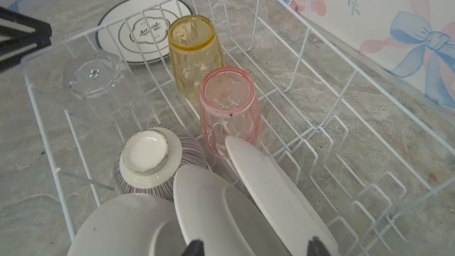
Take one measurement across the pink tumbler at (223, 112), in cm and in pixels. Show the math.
Real span ≈ 6.7 cm
Opposite edges: (200, 115), (259, 109)
Span in pixels = √((259 - 200)² + (115 - 109)²) = 59 px
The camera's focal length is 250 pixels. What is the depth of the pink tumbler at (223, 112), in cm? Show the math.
Depth = focal length × real span / span in pixels = 250 × 6.7 / 59 = 28.4 cm
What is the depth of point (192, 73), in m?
0.349
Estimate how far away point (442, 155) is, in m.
0.374
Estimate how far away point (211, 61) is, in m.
0.345
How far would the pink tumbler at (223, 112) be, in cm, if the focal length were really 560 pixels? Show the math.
Depth = focal length × real span / span in pixels = 560 × 6.7 / 59 = 63.6 cm
